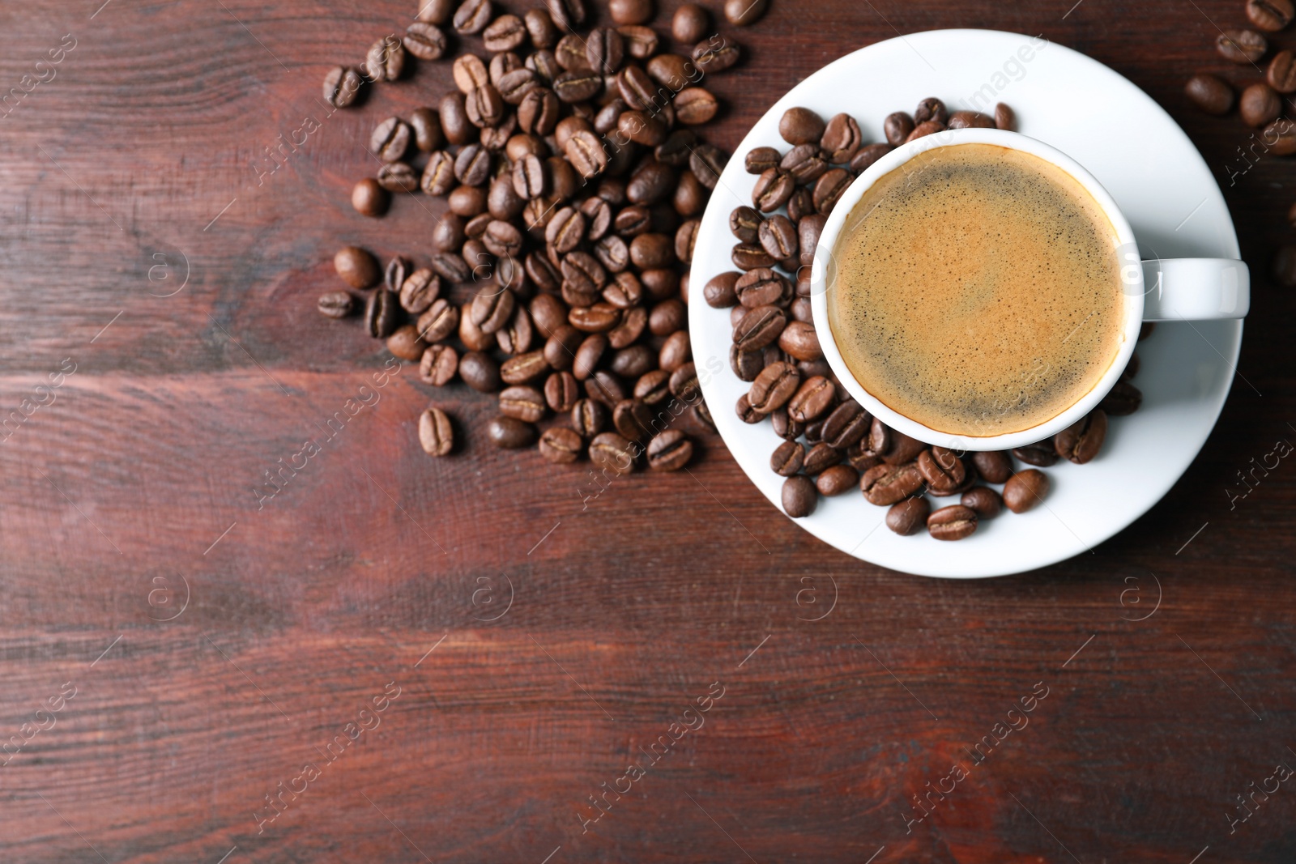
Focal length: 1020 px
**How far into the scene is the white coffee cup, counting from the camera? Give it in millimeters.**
196

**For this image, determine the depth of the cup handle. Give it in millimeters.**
192

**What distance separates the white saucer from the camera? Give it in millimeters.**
228

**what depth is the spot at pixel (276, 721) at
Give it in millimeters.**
284

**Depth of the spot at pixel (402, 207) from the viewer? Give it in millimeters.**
281

